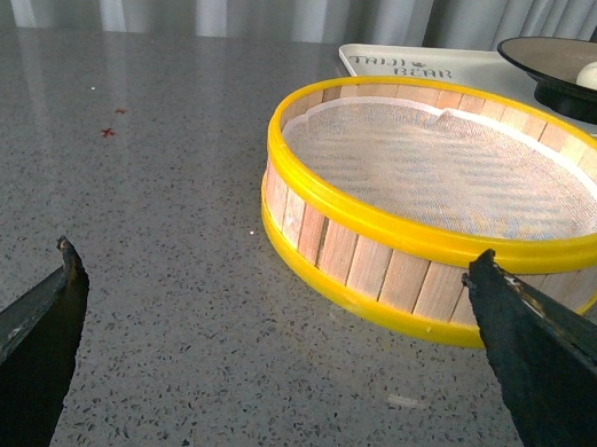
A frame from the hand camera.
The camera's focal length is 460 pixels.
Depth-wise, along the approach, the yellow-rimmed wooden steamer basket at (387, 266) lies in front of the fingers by 0.095 m.
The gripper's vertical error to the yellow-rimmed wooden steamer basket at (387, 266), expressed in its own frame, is 0.080 m down.
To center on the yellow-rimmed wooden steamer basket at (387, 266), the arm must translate right.
